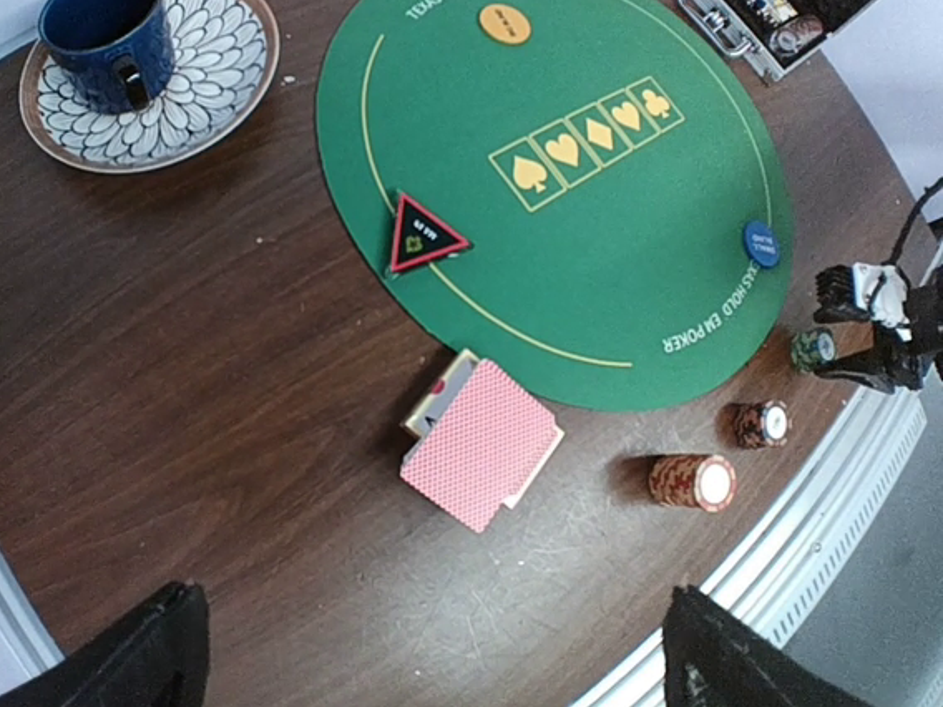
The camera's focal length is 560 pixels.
Q: Could you work out how far sideways the hand needs to shift to line up with the triangular marker seen at 424,239? Give it in mm.
A: left 6 mm
Q: Need depth of the triangular marker seen at 424,239 from the camera. Give it in mm.
A: 388 mm
